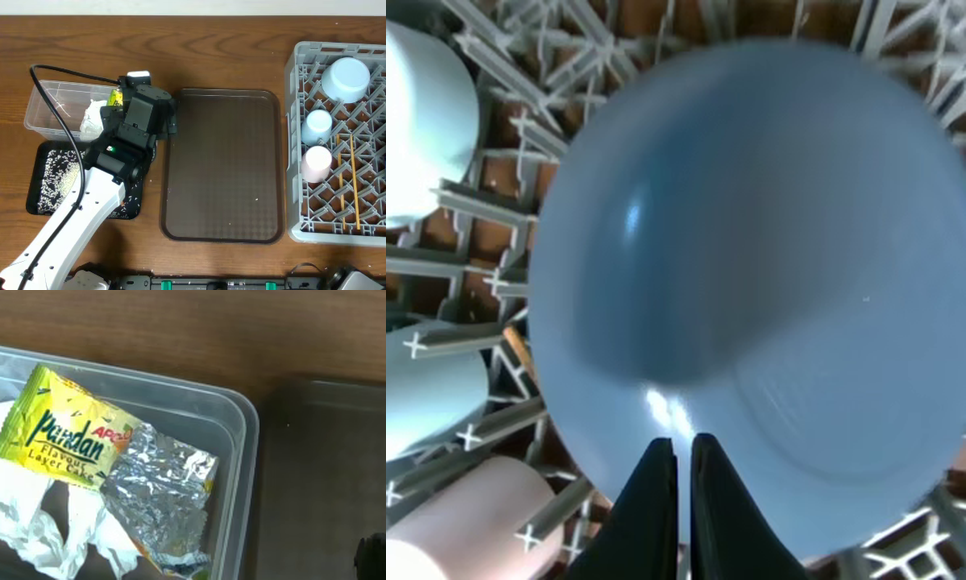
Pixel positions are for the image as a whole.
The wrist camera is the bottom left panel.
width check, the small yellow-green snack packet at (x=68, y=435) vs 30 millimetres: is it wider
Yep

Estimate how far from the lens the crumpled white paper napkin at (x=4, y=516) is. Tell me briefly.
252 millimetres.

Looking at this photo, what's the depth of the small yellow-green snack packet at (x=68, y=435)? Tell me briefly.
It's 242 millimetres away.

